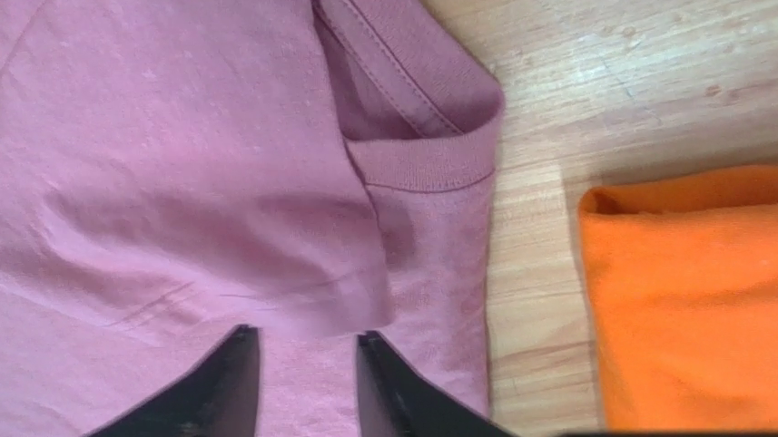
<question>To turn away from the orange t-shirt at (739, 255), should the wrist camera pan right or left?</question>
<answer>Left.</answer>
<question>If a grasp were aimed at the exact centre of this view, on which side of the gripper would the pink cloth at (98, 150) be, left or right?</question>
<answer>Left.</answer>
